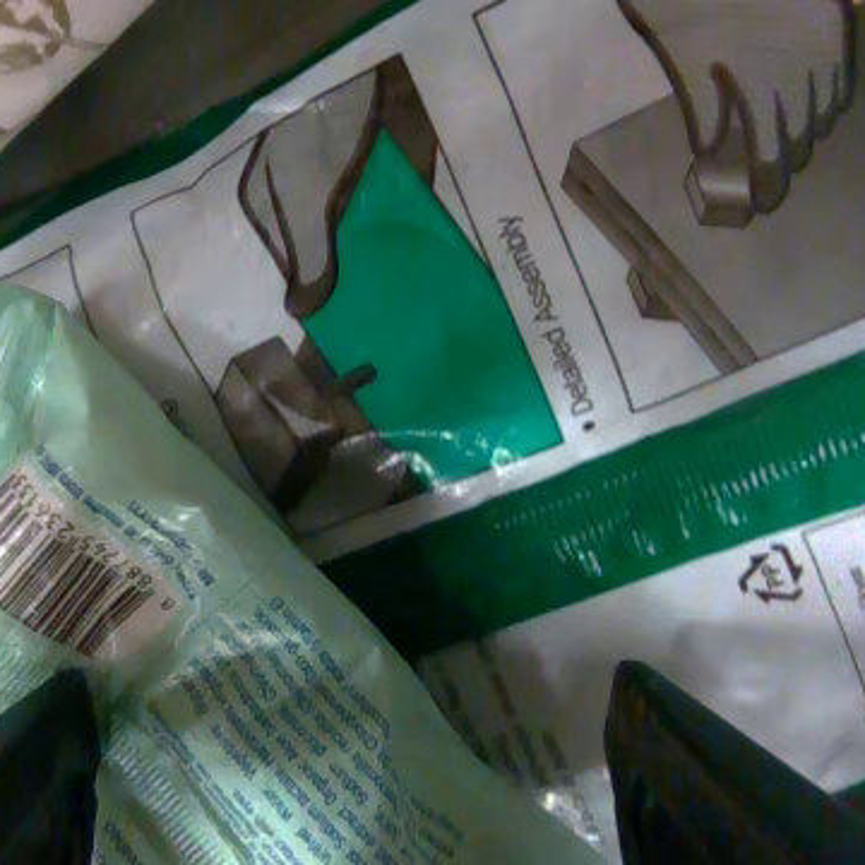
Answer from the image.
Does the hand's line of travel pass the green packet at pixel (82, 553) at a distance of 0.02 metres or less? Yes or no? No
